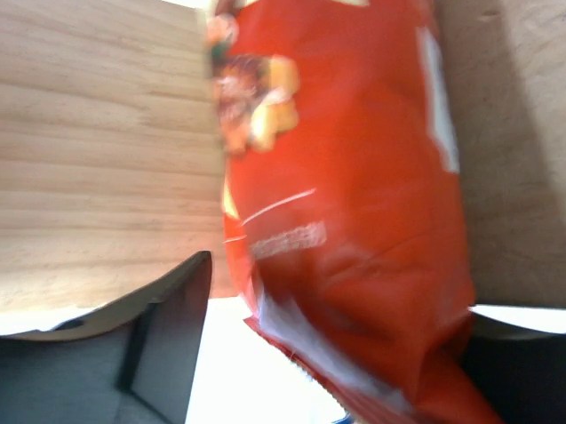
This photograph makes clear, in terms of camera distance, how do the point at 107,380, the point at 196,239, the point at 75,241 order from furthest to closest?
the point at 196,239 → the point at 75,241 → the point at 107,380

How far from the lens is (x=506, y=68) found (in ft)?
0.316

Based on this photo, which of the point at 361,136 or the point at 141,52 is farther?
the point at 141,52

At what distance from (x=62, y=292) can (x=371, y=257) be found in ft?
0.561

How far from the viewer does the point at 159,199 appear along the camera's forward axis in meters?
0.207

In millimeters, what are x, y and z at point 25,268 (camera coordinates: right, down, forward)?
(-130, 28, 174)

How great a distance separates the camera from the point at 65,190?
0.187 m

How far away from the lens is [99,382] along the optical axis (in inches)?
2.39

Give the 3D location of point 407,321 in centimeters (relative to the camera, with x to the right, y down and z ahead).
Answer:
(2.7, 2.3, 7.4)

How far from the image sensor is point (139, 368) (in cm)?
7.7

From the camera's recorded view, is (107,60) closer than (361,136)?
No

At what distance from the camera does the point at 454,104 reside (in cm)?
11.2

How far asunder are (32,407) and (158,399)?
1.70 inches

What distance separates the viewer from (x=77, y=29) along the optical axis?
21.0cm

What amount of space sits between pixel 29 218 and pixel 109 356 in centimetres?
15.2

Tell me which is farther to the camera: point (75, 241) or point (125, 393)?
point (75, 241)

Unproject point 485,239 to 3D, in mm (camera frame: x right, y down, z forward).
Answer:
(58, 8, 98)

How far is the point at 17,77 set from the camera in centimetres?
19.0

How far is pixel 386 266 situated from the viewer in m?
0.077

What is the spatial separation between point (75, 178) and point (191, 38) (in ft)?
0.402

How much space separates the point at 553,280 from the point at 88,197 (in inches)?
8.10

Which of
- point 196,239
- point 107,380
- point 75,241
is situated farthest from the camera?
point 196,239
